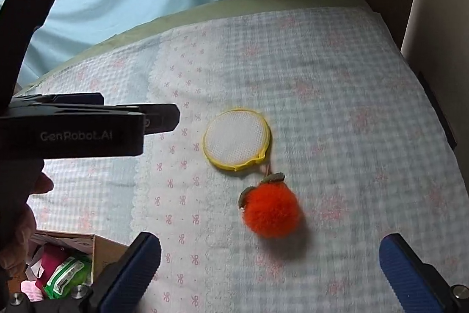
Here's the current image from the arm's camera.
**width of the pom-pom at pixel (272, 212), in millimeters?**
71 mm

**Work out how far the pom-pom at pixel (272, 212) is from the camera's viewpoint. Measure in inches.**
11.6 in

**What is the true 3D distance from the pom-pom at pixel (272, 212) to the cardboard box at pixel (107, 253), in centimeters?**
23.8 cm

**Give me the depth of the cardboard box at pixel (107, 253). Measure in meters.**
0.293 m

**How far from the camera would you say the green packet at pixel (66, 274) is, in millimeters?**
299 mm

